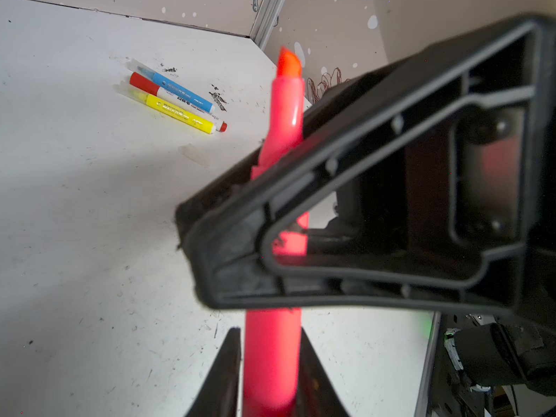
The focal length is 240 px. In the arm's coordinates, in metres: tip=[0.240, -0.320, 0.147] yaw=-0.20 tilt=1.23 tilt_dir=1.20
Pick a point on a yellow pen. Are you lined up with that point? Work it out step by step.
Yellow pen: pixel (161, 105)
Going straight down, the gripper lands at: (183, 383)
Gap right in the image: about -0.097 m
Gap up in the image: about 0.289 m
Image right, in the arm's axes = (cos(yaw), sin(yaw)) = (cos(-0.20), sin(-0.20)) = (0.980, -0.199)
Image up, in the arm's axes = (-sin(yaw), cos(yaw)) = (0.199, 0.980)
Move = gap right * image right + gap up * image up = -0.097 * (0.980, -0.199) + 0.289 * (0.199, 0.980) = (-0.038, 0.303) m
Target = tip + move = (0.240, -0.320) + (-0.038, 0.303) = (0.202, -0.017) m
Distance to move = sqrt((-0.038)^2 + 0.303^2) = 0.305 m
Lined up (within 0.02 m)? 0.305 >= 0.02, so no
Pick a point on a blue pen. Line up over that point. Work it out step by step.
Blue pen: pixel (136, 66)
Going straight down, the gripper lands at: (183, 383)
Gap right in the image: about -0.154 m
Gap up in the image: about 0.363 m
Image right, in the arm's axes = (cos(yaw), sin(yaw)) = (cos(-0.20), sin(-0.20)) = (0.980, -0.199)
Image up, in the arm's axes = (-sin(yaw), cos(yaw)) = (0.199, 0.980)
Move = gap right * image right + gap up * image up = -0.154 * (0.980, -0.199) + 0.363 * (0.199, 0.980) = (-0.079, 0.386) m
Target = tip + move = (0.240, -0.320) + (-0.079, 0.386) = (0.161, 0.066) m
Distance to move = sqrt((-0.079)^2 + 0.386^2) = 0.394 m
Lined up before the move (within 0.02 m)? 0.394 >= 0.02, so no
